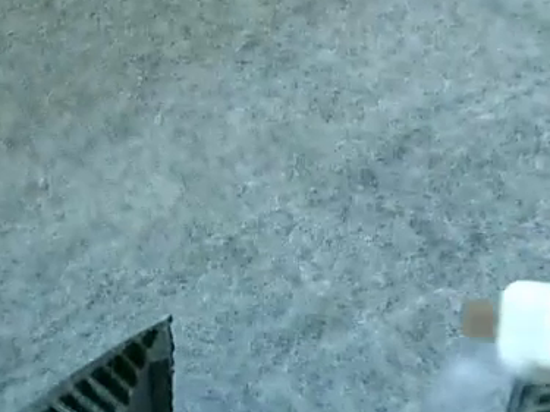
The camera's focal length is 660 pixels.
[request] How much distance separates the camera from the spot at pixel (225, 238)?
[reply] approximately 0.250m
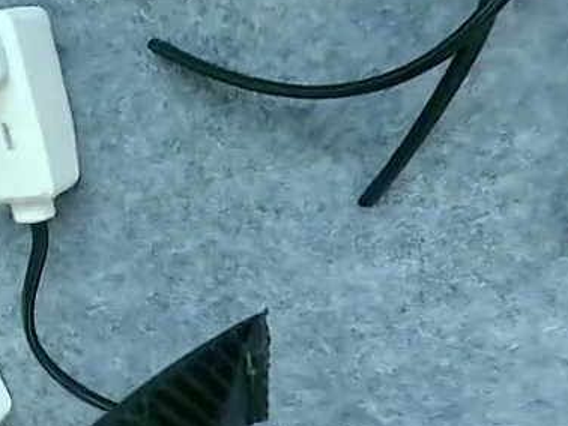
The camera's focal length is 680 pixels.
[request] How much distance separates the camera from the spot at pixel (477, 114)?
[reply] approximately 0.184m
